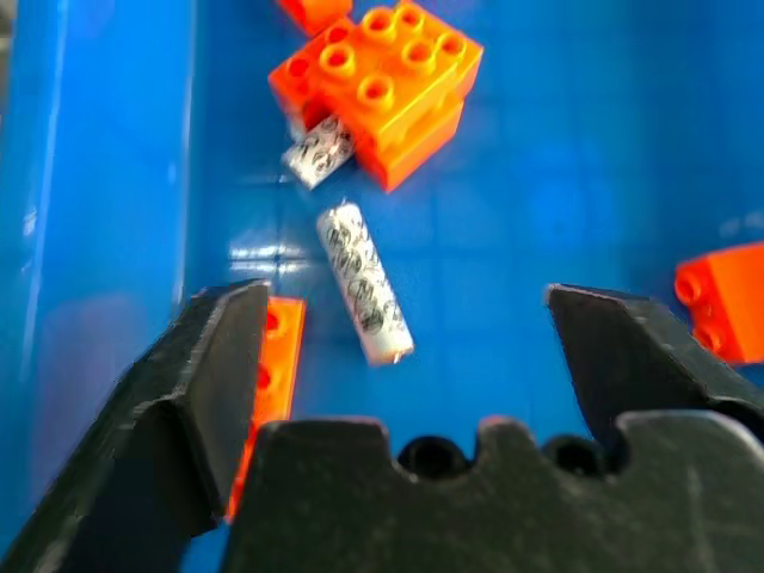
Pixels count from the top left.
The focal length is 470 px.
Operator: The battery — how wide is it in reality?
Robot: 1.5 cm
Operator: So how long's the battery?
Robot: 5.2 cm
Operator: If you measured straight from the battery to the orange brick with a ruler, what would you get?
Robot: 5.8 cm
